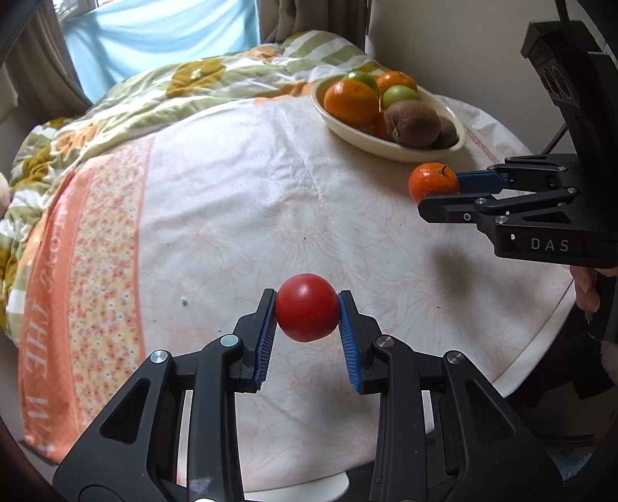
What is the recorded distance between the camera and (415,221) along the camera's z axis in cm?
19.4

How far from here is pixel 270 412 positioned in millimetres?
118

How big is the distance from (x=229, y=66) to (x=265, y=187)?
0.75m

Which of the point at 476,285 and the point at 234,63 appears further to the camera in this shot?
the point at 234,63

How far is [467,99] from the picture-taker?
25.70 inches

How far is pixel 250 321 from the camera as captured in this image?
0.293 feet

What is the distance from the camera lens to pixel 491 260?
17.5cm

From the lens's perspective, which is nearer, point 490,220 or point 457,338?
point 490,220

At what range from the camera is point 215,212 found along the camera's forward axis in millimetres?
194

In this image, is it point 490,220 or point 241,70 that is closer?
point 490,220

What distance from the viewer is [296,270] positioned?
0.556 ft

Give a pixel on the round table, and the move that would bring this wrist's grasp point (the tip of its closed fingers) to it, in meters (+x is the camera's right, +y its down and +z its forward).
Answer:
(240, 201), offset (-0.059, -0.065, 0.069)

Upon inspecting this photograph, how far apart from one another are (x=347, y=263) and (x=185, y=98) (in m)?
0.79

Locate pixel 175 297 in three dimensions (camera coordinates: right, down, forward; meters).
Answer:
(-0.099, 0.046, 0.155)

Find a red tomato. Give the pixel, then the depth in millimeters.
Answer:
[306,306], 98 millimeters

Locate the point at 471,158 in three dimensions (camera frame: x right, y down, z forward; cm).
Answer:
(21.8, -10.3, 24.9)

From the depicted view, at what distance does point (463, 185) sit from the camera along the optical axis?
15.2 cm

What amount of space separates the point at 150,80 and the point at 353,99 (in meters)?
1.02

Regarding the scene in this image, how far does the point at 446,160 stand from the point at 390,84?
12.3 cm
